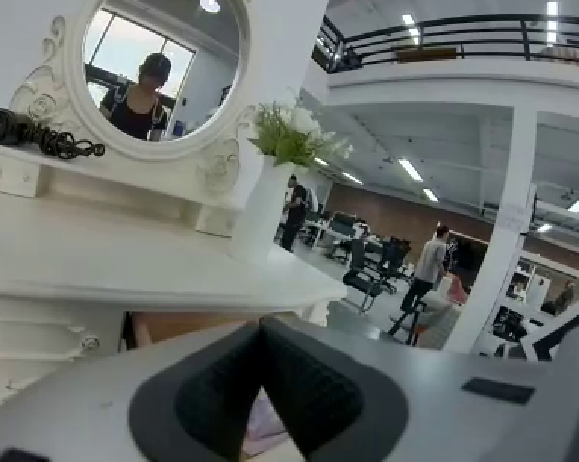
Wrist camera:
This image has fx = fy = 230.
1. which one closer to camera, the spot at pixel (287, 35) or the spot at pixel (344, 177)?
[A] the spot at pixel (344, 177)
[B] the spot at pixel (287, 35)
[B]
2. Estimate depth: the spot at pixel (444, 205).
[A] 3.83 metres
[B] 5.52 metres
[B]
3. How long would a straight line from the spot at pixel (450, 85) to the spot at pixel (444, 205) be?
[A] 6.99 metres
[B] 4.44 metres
[B]
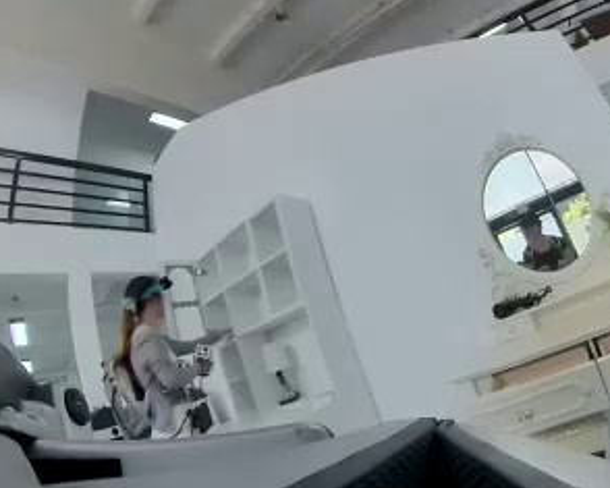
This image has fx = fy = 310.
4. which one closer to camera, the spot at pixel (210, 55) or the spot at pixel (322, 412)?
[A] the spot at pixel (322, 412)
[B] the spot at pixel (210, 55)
[A]
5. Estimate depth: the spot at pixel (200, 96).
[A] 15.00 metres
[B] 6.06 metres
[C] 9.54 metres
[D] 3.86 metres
[B]
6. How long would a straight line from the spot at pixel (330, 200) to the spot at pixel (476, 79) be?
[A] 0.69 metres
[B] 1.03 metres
[B]
